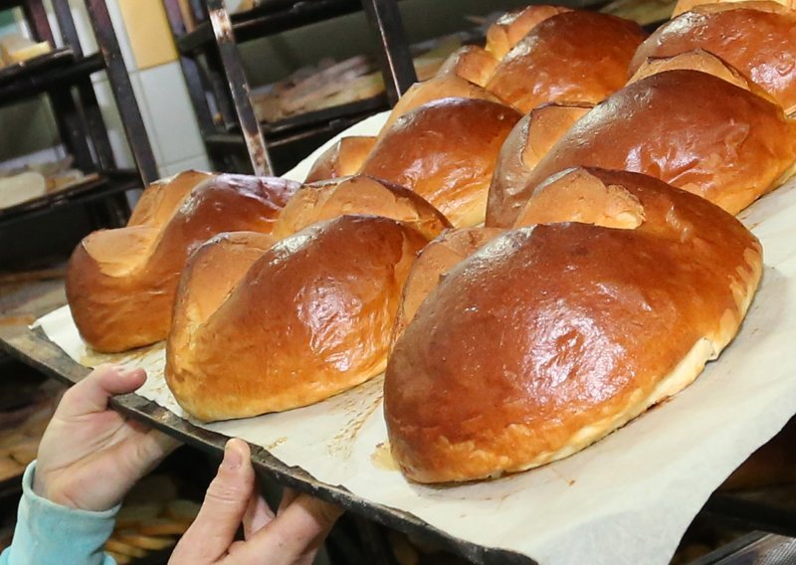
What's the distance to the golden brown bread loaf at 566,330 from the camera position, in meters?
0.904 m
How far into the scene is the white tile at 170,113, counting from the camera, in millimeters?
2422 mm
